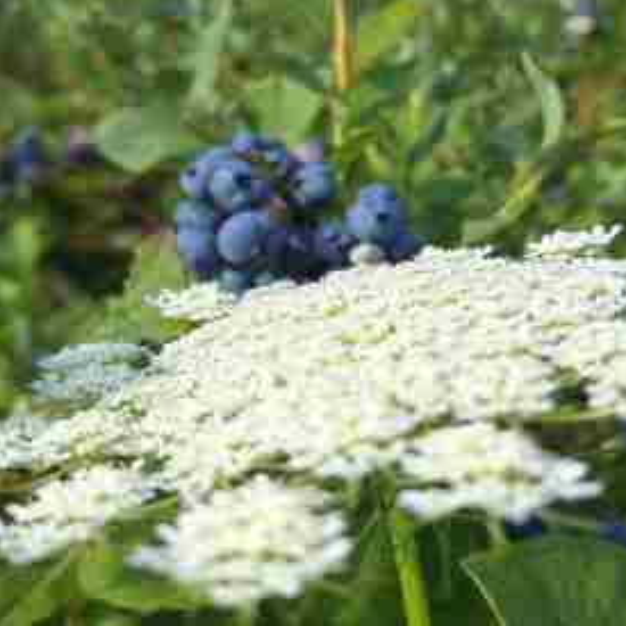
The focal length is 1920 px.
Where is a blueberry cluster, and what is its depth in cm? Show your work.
Location: (281, 217)
Edges: (178, 206), (419, 240)
Apparent size = sqrt((419 - 178)^2 + (240 - 206)^2) = 243 px
True size: about 4.1 cm
Distance = focal length * true size / apparent size = 1920 * 4.1 / 243 = 32.4 cm
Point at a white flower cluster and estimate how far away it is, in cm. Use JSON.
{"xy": [385, 399], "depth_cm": 21.4}
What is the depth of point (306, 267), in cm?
32.9
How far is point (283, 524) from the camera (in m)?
0.20
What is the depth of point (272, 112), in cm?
37.6
